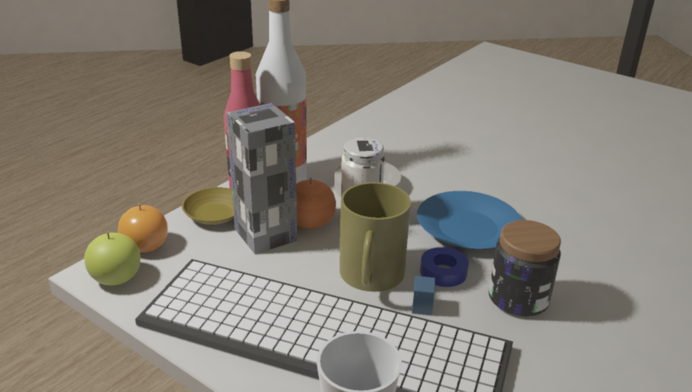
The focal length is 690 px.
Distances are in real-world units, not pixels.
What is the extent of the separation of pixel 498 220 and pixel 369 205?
22.7 cm

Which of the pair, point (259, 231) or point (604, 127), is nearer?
point (259, 231)

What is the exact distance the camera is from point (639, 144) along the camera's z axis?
1.283m

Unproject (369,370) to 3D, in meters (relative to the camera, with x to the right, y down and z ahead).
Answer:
(0.024, 0.177, 0.702)

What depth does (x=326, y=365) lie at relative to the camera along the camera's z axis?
67.8 centimetres

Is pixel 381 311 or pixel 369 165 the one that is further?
pixel 369 165

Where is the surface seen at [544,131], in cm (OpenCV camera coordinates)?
(38.2, -12.5, 132.4)

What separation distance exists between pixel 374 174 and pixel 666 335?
42.7cm

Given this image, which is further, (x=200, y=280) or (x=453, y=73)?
(x=453, y=73)

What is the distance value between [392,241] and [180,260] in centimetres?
30.1

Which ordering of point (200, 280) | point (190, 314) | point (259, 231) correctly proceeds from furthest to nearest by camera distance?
point (259, 231), point (200, 280), point (190, 314)

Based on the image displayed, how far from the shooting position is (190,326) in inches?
32.13

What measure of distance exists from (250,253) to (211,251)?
0.179 feet

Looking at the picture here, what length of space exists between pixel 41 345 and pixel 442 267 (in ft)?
4.478

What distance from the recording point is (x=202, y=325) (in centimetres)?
82.1

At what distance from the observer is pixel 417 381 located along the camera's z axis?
0.749 m

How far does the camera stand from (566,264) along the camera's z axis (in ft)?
3.162

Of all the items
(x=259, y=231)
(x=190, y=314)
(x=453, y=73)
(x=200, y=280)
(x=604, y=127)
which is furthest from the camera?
(x=453, y=73)

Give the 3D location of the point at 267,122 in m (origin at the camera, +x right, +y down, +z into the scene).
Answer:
(-0.102, -0.096, 0.895)

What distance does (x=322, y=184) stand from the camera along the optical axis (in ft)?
3.294

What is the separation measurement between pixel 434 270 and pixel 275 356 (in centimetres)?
25.2

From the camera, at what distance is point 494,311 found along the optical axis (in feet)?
2.871

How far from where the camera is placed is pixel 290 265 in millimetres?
948
